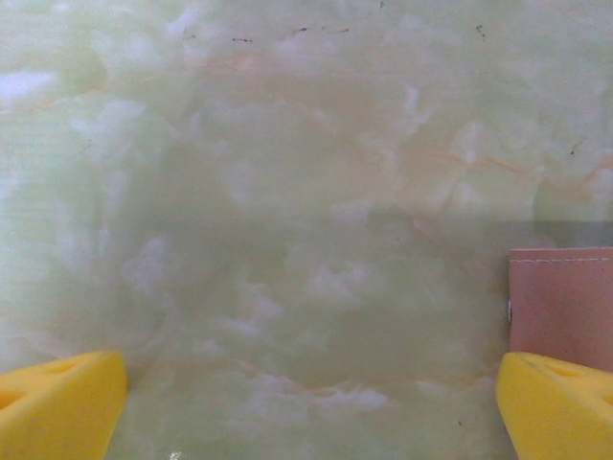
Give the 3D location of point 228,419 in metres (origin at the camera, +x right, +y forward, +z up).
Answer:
(-0.020, 0.096, -0.048)

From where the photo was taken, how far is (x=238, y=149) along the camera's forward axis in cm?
10.1

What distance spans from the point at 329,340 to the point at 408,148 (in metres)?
0.056

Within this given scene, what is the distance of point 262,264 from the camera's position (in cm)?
9.9

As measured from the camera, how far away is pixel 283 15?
0.104 metres

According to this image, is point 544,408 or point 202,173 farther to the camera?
point 202,173

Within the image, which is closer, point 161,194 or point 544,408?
point 544,408

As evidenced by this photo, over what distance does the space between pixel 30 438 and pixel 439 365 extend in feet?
0.293

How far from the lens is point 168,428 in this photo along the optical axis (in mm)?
95

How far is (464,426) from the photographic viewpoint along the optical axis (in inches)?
3.85

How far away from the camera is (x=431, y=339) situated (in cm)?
9.9

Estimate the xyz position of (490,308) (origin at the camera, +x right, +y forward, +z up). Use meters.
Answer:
(0.049, 0.100, -0.021)

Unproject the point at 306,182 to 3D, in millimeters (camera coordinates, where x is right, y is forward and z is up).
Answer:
(0, 101, 13)

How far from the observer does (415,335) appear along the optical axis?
0.099 meters

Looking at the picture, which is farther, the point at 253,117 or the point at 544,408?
the point at 253,117

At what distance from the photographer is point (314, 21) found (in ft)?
0.343

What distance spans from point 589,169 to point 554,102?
0.070 feet

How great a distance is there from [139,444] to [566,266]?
115 mm

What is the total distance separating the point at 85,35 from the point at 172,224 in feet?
0.189

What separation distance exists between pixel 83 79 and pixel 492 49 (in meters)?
0.114

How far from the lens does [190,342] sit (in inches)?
3.81
